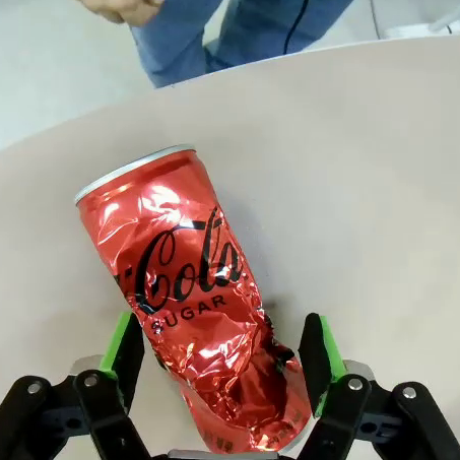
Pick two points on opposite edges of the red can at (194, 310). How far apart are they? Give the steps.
Actual size ≈ 4.3 cm
Edge pixels: (146, 335), (254, 281)
Size in pixels = √((254 − 146)² + (335 − 281)²) = 121 px
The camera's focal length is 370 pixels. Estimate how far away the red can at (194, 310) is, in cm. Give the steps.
Distance from the camera = focal length × actual size / size in pixels = 370 × 4.3 / 121 = 13.1 cm
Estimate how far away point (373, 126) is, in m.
0.171
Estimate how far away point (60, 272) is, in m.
0.166
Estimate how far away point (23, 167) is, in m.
0.162
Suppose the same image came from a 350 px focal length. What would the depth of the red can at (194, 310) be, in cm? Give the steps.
Distance from the camera = focal length × actual size / size in pixels = 350 × 4.3 / 121 = 12.4 cm
